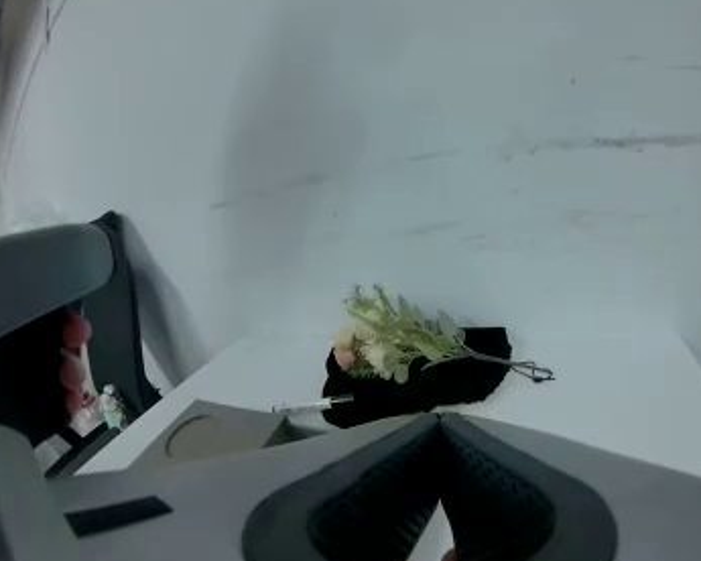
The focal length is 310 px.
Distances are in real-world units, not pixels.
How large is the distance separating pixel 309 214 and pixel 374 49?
296mm

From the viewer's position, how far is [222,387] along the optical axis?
0.592m

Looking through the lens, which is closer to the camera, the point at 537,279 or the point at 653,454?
the point at 653,454

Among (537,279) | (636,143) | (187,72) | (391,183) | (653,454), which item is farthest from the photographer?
(187,72)

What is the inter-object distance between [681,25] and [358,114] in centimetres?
48.6

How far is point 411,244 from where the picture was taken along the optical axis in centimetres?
48.0

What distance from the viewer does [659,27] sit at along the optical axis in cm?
18.1

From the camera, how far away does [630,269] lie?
0.313m

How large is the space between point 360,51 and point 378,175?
0.647 ft

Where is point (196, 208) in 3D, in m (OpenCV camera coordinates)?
(-0.380, -0.167, 0.735)

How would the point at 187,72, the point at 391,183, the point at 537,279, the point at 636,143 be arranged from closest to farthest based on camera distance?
1. the point at 636,143
2. the point at 537,279
3. the point at 391,183
4. the point at 187,72

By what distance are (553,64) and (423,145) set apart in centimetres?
21.3

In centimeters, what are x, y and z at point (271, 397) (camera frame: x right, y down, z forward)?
(-14.0, 19.7, 52.5)

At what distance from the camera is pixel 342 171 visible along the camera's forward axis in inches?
19.50

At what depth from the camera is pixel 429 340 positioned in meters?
0.450

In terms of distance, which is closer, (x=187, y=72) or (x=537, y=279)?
(x=537, y=279)

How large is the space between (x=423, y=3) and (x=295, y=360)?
64.4cm

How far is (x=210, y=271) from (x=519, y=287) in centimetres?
71.9

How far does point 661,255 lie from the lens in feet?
0.924

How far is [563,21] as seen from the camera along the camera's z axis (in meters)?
0.249

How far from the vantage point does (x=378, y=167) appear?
1.508 feet

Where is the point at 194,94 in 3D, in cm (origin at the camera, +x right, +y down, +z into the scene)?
(-36.8, -39.6, 61.5)

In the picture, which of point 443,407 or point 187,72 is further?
point 187,72
